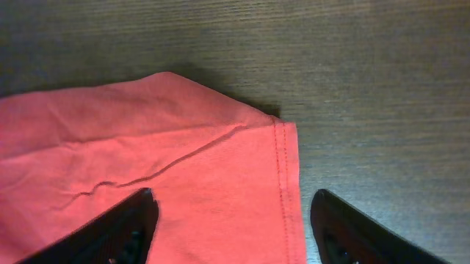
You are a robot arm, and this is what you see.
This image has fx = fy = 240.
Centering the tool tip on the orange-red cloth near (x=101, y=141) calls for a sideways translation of 9.7 centimetres to the left.
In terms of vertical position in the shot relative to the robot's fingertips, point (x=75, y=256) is further down.
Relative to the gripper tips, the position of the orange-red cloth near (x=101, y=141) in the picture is higher.
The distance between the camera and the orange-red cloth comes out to 17.4 centimetres.
